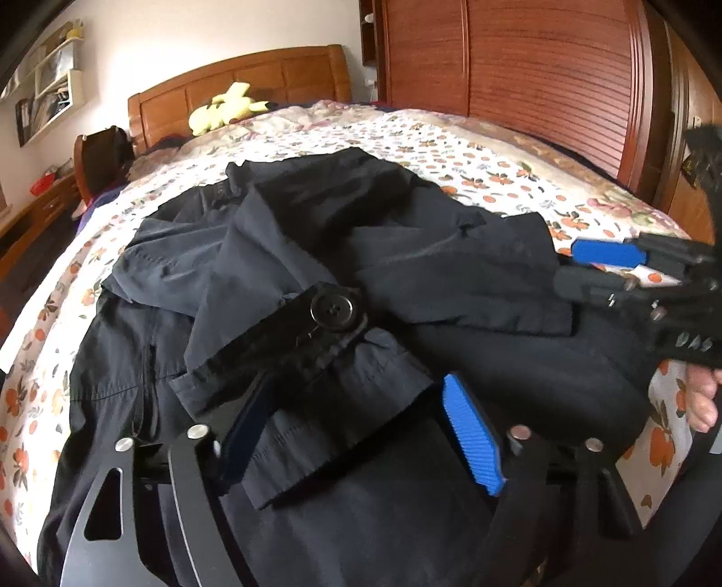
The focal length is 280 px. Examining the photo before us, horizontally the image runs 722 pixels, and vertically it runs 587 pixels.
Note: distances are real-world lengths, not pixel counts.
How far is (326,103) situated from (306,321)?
1.668 metres

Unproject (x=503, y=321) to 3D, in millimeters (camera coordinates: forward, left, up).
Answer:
(146, -84, -11)

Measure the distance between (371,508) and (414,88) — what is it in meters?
1.578

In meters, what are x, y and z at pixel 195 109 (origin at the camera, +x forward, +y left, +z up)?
(1.171, 1.011, 1.193)

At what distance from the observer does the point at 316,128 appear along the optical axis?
3.113 ft

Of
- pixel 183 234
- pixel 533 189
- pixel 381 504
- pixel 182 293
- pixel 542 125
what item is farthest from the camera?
pixel 542 125

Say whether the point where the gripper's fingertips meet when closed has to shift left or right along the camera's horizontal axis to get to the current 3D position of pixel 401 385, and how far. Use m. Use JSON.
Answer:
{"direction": "right", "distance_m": 0.019}

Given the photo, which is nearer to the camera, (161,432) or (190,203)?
(161,432)

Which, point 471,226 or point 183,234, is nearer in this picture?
point 471,226

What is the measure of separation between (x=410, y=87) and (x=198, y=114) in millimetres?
1187

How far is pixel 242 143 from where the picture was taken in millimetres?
929

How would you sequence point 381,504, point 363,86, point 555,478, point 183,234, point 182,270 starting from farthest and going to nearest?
1. point 363,86
2. point 183,234
3. point 182,270
4. point 381,504
5. point 555,478

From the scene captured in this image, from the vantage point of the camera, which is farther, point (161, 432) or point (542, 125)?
point (542, 125)

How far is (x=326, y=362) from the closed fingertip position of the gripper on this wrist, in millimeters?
17

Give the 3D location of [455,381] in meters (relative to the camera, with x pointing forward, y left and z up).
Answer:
(0.101, -0.038, -0.030)

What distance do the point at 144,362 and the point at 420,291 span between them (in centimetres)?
21.2

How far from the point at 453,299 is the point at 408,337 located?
0.034m

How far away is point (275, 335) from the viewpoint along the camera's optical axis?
0.130m

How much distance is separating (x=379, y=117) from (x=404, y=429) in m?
1.060

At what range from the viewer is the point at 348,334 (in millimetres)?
137

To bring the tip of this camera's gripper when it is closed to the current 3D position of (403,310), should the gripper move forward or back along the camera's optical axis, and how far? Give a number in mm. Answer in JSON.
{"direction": "forward", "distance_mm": 29}

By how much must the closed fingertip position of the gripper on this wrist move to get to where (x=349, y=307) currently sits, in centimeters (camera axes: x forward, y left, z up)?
(1.4, 0.5, 3.3)

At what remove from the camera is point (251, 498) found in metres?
0.098

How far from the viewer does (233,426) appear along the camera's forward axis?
72 millimetres

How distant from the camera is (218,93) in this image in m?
1.178

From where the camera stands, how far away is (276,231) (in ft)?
0.635

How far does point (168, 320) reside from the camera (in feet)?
0.656
